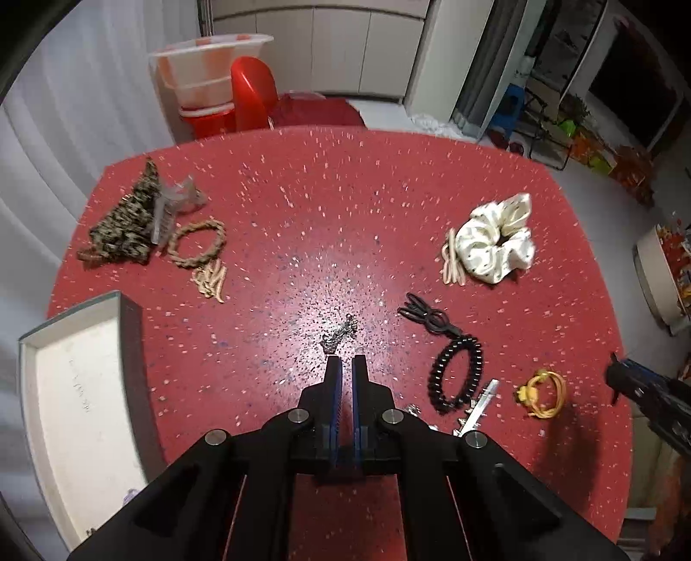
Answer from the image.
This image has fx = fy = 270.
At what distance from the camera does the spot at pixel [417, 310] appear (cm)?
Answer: approx. 20.8 centimeters
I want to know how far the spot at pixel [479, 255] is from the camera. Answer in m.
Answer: approx. 0.223 meters
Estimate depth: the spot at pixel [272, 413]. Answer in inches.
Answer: approx. 6.7 inches
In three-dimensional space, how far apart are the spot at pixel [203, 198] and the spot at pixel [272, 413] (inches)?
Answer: approx. 8.5 inches
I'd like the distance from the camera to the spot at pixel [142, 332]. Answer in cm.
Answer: approx. 17.9 centimeters
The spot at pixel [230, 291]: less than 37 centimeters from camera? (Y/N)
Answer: Y
